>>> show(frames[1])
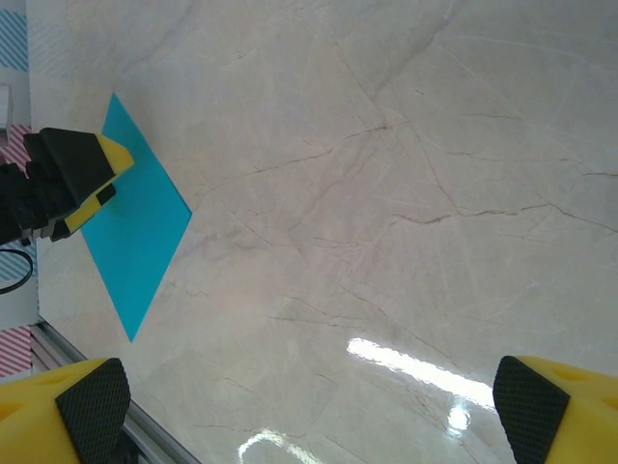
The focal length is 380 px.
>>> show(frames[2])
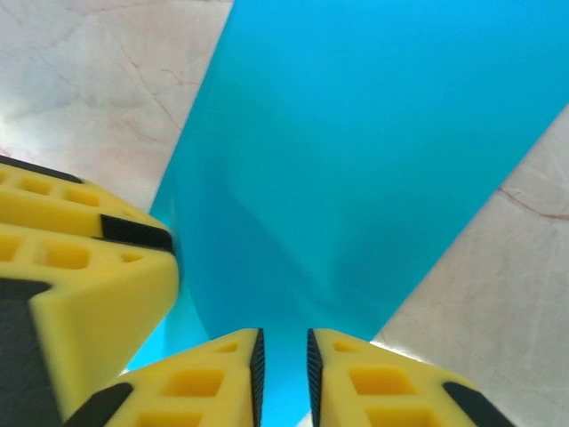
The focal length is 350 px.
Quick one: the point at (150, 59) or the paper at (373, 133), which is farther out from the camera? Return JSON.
{"value": "point at (150, 59)"}
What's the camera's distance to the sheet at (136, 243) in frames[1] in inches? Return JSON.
{"value_in": 15.1}
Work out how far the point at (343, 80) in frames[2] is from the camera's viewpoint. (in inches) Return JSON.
{"value_in": 4.0}
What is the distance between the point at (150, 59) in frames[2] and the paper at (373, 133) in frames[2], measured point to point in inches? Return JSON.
{"value_in": 3.6}
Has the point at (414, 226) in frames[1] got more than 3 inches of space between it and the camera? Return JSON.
{"value": true}
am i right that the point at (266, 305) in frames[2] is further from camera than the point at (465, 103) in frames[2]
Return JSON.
{"value": true}
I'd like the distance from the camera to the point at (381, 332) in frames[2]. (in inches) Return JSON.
{"value_in": 4.1}
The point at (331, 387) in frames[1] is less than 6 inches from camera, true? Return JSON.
{"value": false}
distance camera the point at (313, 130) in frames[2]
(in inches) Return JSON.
{"value_in": 4.2}
